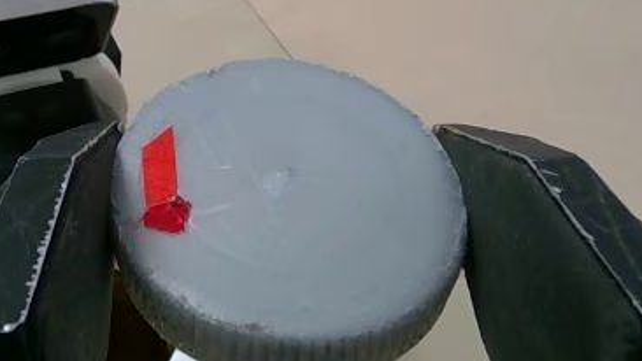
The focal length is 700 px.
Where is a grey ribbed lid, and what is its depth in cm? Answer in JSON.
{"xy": [311, 268], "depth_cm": 8.3}
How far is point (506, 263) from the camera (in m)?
0.081
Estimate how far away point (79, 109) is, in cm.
18.7
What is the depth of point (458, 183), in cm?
9.4
